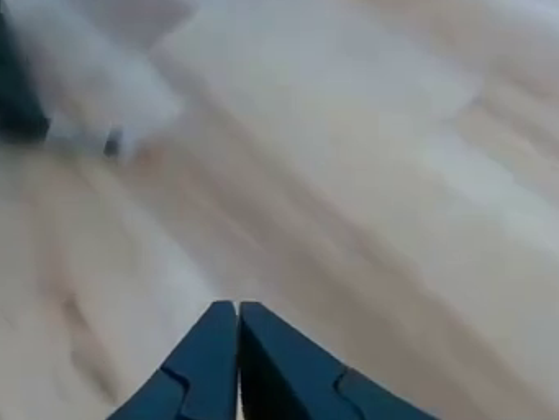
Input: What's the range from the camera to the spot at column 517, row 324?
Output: 17 cm.
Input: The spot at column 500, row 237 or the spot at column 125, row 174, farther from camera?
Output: The spot at column 125, row 174.
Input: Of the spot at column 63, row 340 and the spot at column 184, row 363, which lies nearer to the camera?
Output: The spot at column 184, row 363.
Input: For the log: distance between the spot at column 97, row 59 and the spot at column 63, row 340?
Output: 15 cm.
